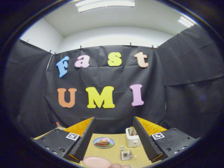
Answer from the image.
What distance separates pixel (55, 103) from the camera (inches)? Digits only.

33.6

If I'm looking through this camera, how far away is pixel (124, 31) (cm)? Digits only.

112.6

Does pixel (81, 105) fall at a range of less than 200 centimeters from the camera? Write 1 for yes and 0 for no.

1

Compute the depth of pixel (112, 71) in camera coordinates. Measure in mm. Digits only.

967

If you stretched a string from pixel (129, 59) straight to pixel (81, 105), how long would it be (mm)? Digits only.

968

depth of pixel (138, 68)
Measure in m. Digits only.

0.974

